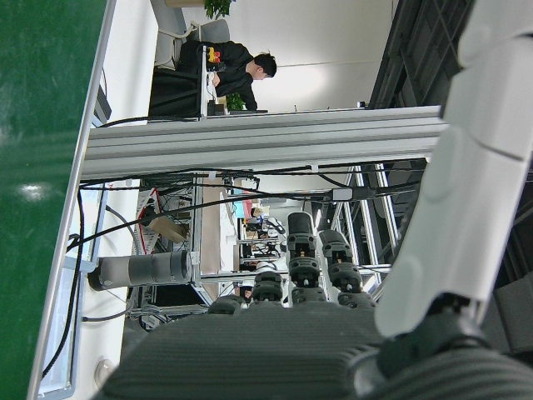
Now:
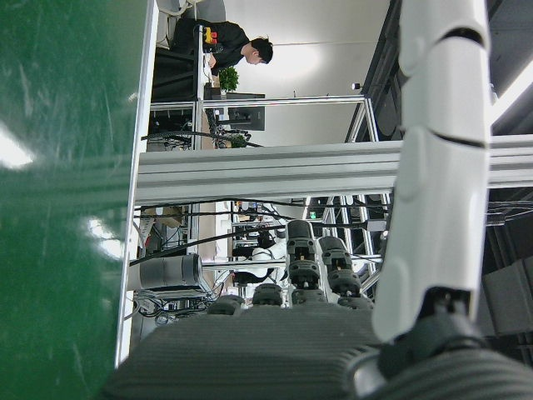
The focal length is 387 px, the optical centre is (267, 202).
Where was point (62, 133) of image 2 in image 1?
out of view
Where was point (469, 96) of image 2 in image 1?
moved
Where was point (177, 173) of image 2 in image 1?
[144, 144]
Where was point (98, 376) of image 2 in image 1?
[21, 286]
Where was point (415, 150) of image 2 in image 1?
on the gripper
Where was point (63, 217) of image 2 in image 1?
out of view
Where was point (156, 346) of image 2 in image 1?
on the gripper
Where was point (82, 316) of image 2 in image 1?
[0, 219]
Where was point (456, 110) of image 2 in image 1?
moved
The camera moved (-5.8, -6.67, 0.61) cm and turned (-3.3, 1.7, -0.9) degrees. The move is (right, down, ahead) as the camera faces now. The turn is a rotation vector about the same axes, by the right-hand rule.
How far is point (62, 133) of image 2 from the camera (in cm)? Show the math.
Match in image 1: out of view, so can't triangulate
Estimated depth ≈ 19.7 cm
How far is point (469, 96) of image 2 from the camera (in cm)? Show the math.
Match in image 1: it moved, so can't triangulate
Estimated depth ≈ 6.8 cm
